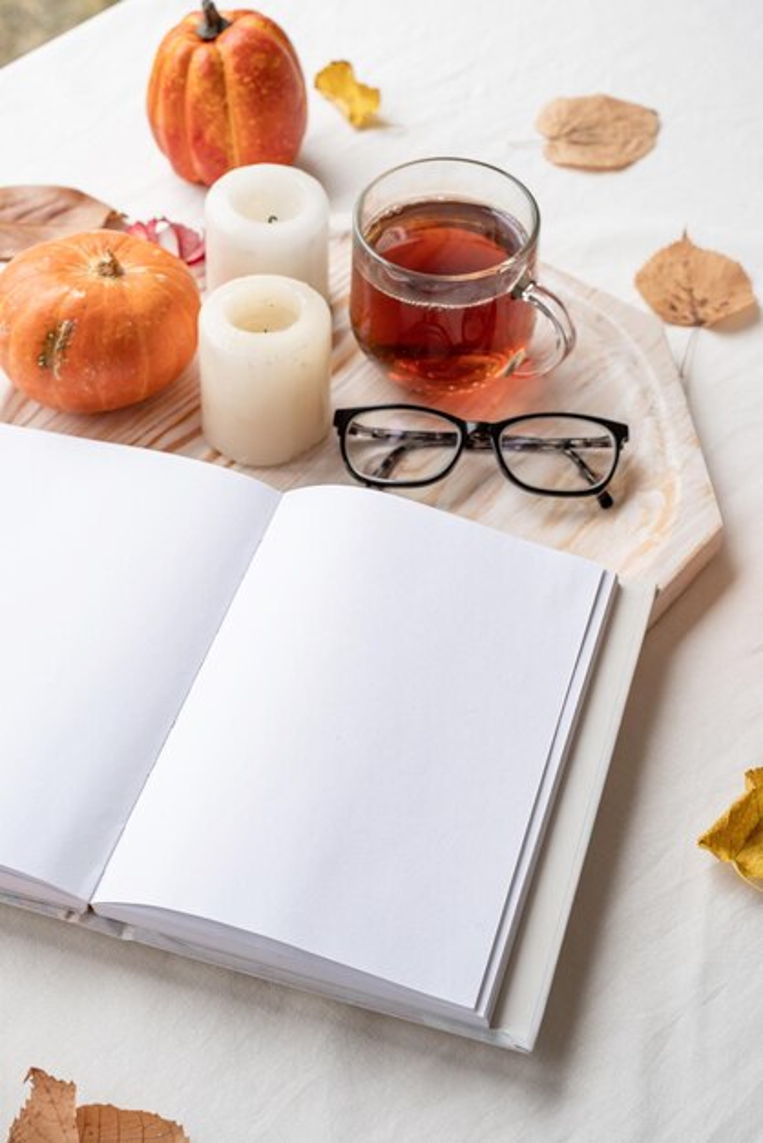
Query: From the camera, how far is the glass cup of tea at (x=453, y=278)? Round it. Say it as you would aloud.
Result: Ninety-seven centimetres.
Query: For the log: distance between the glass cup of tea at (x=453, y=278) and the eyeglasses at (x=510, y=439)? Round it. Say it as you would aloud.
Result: Nine centimetres.
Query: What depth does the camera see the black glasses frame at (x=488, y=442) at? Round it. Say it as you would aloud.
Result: One hundred centimetres.
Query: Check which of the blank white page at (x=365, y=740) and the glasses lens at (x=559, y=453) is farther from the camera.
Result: The glasses lens.
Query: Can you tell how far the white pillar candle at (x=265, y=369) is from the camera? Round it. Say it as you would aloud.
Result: Ninety-six centimetres.
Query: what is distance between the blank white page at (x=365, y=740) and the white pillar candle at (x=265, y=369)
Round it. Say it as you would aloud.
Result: Nineteen centimetres.
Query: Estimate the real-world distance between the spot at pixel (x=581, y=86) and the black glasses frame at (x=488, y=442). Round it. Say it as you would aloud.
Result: Thirty-two centimetres.
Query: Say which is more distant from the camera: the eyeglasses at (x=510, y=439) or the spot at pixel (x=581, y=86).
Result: The spot at pixel (x=581, y=86).
